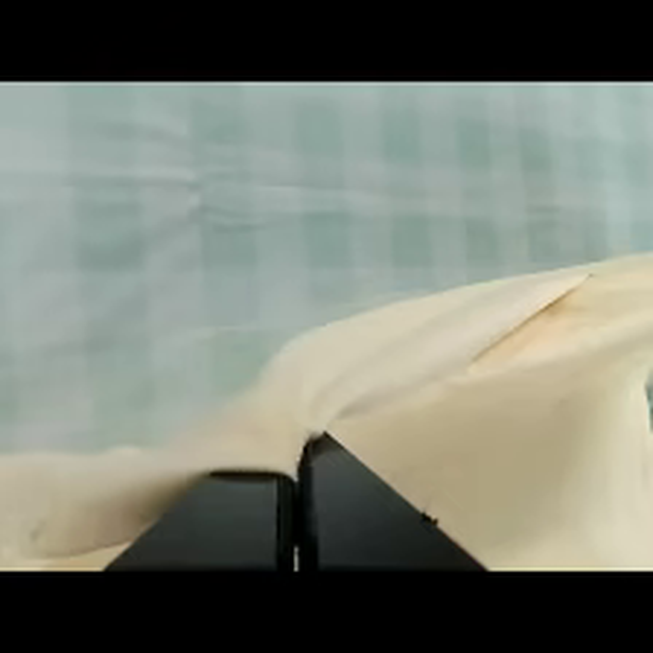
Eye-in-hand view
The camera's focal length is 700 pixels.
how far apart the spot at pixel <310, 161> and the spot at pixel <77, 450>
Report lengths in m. About 0.251 m, straight-line.
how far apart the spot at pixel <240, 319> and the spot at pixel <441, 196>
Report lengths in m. About 0.212 m, straight-line.
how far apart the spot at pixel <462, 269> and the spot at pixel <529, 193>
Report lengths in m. About 0.116 m, straight-line.
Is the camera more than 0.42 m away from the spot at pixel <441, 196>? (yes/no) Yes
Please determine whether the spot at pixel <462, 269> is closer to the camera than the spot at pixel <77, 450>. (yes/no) No
